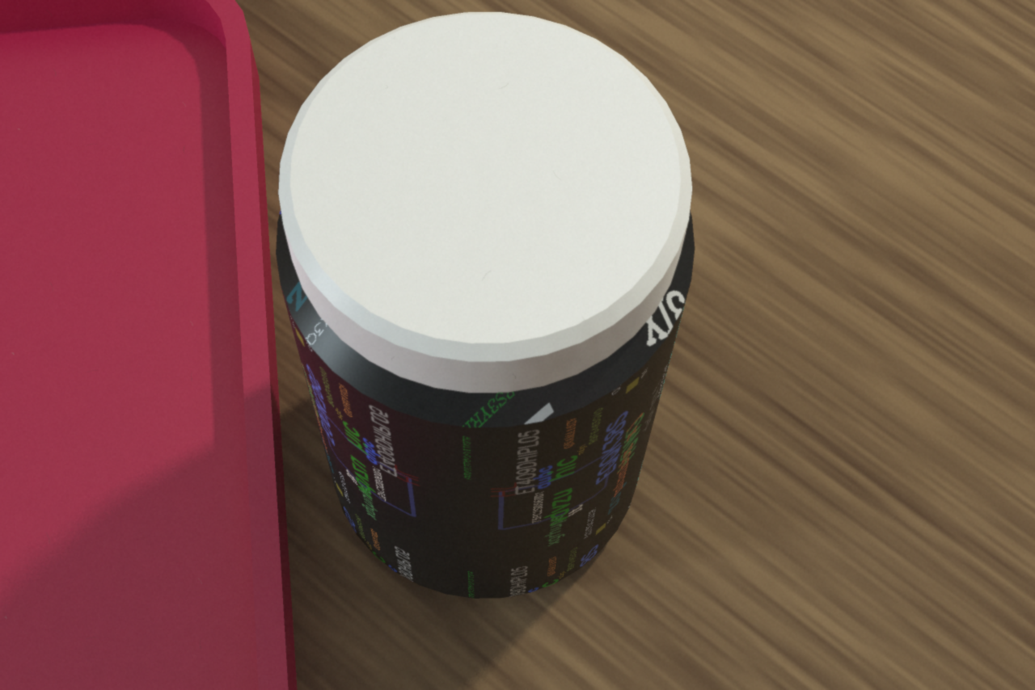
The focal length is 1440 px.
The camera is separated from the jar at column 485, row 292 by 21cm.
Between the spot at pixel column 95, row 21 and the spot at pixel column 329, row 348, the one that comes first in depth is the spot at pixel column 329, row 348.
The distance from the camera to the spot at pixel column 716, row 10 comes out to 39cm.
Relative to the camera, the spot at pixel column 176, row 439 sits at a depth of 33cm.
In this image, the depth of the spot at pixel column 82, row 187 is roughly 35cm.
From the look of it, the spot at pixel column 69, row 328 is 34cm from the camera.
